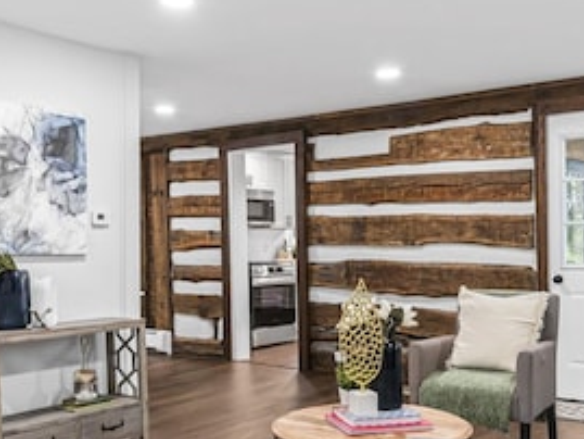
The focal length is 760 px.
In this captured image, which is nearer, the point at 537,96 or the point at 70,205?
the point at 70,205

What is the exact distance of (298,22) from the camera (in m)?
4.12

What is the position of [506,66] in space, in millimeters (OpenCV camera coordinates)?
(1430, -1019, 5173)

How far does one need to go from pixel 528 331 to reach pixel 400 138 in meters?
2.70

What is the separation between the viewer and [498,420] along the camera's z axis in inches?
146

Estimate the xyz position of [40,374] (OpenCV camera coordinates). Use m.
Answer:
(-1.38, 0.85, 4.09)

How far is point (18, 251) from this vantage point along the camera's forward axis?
3.96 metres

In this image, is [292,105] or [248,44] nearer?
[248,44]

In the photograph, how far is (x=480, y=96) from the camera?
19.5 feet

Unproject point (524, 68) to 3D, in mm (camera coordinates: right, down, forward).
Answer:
(1563, -1015, 5232)

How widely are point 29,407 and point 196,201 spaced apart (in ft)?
12.7

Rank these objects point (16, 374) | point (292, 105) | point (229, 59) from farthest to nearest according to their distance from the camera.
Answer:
point (292, 105)
point (229, 59)
point (16, 374)

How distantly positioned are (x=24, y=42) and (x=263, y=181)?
521 cm

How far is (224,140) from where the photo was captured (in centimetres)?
740

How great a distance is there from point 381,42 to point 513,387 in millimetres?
2109

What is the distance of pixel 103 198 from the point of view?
4455 mm

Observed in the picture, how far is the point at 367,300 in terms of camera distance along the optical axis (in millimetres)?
2878

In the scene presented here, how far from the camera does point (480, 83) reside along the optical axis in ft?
18.7

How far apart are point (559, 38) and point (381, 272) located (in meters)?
2.66

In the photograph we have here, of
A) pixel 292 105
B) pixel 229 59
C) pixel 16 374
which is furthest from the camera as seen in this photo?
pixel 292 105

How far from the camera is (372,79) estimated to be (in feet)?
18.1

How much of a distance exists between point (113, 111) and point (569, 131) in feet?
10.6

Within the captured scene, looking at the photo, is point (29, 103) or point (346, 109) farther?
point (346, 109)
